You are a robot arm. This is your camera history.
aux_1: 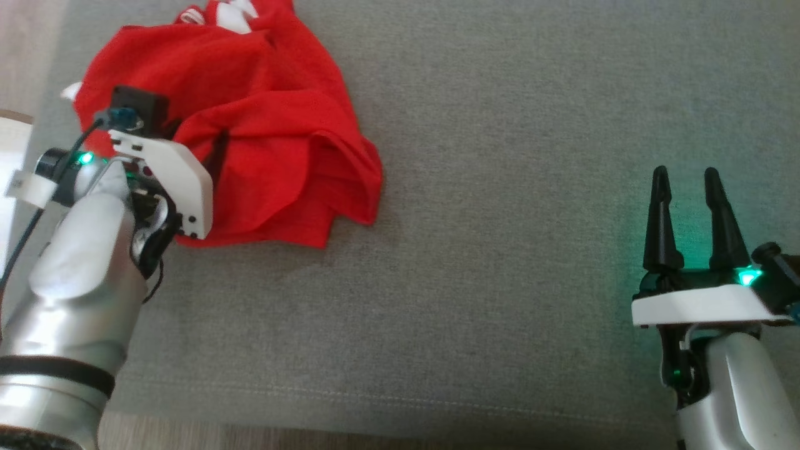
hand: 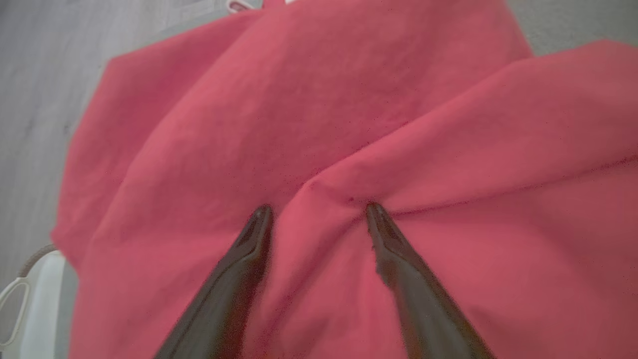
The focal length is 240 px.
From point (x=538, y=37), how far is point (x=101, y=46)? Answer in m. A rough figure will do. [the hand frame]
About 1.25 metres apart.
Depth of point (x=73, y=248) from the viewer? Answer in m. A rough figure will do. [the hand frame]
Point (x=73, y=248) sits about 0.10 metres away.
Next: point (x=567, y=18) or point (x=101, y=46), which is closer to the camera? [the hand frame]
Point (x=567, y=18) is closer to the camera.
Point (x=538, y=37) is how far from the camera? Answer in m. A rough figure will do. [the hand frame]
0.15 metres from the camera.
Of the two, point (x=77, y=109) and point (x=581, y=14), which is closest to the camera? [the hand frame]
Point (x=581, y=14) sits closer.
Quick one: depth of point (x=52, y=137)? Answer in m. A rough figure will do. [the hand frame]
Approximately 0.72 metres.
